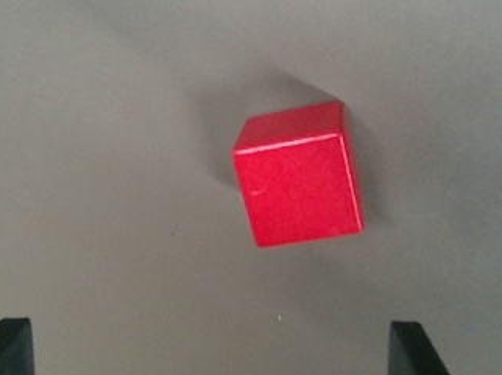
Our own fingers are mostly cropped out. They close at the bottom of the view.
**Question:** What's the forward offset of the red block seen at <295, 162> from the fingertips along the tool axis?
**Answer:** 3.7 inches

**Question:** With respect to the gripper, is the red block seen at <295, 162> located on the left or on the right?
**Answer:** right

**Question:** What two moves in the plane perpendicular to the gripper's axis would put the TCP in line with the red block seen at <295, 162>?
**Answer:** right 1.2 inches; up 1.6 inches

